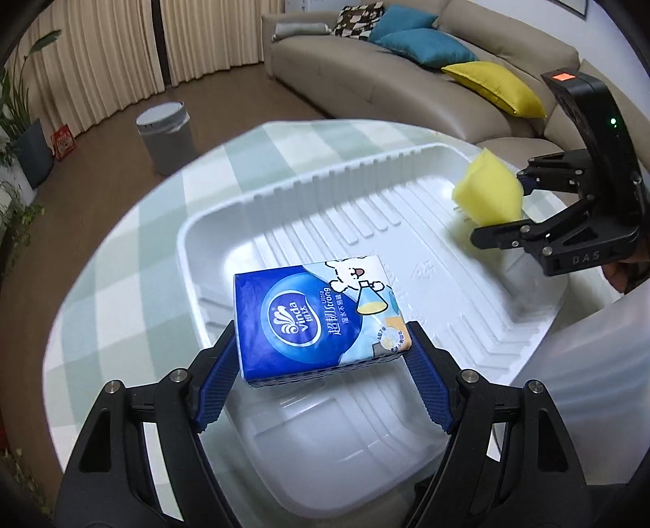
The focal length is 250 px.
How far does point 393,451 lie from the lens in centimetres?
10.5

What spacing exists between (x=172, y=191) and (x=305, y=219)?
14.2 centimetres

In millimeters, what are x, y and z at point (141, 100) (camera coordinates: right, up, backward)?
(-1710, 1497, -1540)

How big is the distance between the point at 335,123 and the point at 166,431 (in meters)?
0.329

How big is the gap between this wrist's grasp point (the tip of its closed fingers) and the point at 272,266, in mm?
60

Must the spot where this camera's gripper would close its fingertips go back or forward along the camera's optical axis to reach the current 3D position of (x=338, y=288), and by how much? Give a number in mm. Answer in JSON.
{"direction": "back", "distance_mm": 22}

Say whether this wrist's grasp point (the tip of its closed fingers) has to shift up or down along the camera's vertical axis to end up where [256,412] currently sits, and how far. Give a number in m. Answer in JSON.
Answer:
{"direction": "down", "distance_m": 0.051}

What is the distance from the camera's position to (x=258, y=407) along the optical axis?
12.0 cm

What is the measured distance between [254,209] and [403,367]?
0.144 m

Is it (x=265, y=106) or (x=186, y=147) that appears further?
(x=265, y=106)

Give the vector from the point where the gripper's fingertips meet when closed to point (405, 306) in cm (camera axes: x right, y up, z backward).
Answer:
(5.5, 0.4, -2.7)

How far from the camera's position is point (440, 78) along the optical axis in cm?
70.8

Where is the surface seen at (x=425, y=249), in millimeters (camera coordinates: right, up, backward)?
(79, 8, -184)

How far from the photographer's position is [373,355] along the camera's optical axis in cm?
9.4

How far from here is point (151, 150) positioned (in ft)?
2.555

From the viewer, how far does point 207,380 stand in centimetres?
7.3

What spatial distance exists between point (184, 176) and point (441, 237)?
0.254m

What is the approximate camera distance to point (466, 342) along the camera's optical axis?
0.469 feet

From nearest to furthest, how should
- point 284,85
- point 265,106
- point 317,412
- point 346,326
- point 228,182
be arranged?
point 346,326
point 317,412
point 228,182
point 265,106
point 284,85

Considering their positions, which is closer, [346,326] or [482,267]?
[346,326]

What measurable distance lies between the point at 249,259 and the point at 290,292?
0.254 ft

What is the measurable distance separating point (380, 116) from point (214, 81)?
1.755 meters

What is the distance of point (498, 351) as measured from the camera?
13.3 centimetres

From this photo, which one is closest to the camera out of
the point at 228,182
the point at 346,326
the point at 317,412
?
the point at 346,326

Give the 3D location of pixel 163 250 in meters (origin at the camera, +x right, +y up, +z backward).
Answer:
(-0.129, 0.007, -0.174)

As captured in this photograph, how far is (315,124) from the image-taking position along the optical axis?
0.280m
